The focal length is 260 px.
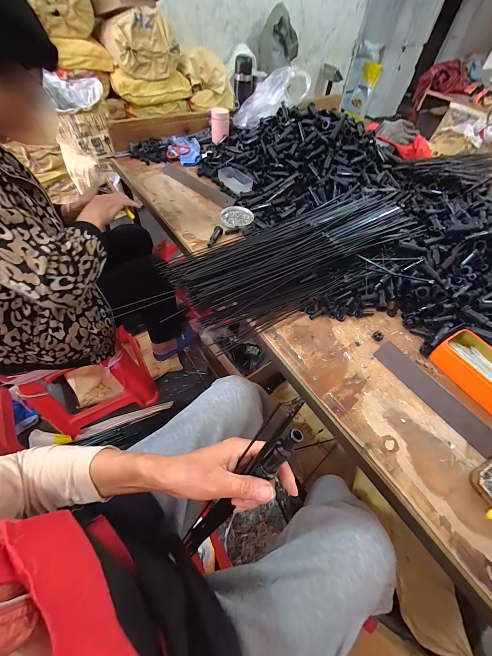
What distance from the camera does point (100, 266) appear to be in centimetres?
55.6

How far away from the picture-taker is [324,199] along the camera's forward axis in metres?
0.738

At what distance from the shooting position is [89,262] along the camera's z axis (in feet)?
1.675

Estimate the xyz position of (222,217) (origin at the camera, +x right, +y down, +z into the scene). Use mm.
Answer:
(-65, -305, 722)

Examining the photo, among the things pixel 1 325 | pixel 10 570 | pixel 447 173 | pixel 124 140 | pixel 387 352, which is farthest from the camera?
pixel 124 140

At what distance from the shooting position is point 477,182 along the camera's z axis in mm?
768

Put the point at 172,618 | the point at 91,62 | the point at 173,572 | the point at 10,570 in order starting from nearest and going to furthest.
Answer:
the point at 10,570 < the point at 172,618 < the point at 173,572 < the point at 91,62

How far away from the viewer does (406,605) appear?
0.649 m

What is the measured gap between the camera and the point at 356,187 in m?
0.728

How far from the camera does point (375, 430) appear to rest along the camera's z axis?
41.2cm

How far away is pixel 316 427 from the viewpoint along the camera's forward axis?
1.096m

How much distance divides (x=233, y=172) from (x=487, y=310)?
29.41 inches

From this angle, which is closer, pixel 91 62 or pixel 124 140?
pixel 124 140

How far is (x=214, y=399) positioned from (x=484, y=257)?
673 mm

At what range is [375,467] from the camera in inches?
15.19

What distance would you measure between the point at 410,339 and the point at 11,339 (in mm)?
861

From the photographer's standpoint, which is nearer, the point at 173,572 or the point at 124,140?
the point at 173,572

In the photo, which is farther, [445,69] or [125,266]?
[445,69]

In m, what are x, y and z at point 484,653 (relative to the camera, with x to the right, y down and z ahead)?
(0.666, 0.909, 0.729)

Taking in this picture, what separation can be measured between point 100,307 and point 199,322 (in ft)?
1.586

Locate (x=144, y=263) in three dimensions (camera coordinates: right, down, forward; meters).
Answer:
(-0.331, -0.211, 0.854)

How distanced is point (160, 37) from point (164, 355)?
69.18 inches

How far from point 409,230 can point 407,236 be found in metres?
0.016
